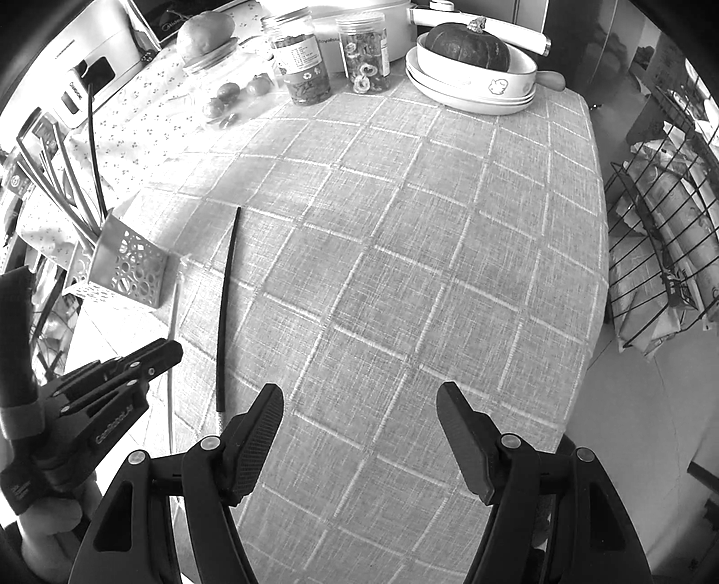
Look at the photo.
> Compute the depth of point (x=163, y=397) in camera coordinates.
21.6 centimeters
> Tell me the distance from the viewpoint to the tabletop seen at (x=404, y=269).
21.6 centimeters
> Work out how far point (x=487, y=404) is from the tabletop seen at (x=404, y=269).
12.3 centimeters
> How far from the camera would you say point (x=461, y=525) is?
15.9 centimeters
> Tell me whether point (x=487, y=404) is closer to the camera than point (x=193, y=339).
yes
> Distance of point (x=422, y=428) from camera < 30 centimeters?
yes
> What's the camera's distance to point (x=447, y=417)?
10.1 centimeters
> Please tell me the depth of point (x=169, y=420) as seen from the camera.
21.0 centimeters
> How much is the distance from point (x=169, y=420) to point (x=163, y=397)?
2.4 centimeters
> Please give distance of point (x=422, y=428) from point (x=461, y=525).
9.2 centimeters
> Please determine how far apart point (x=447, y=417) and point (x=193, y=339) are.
23.1 centimeters
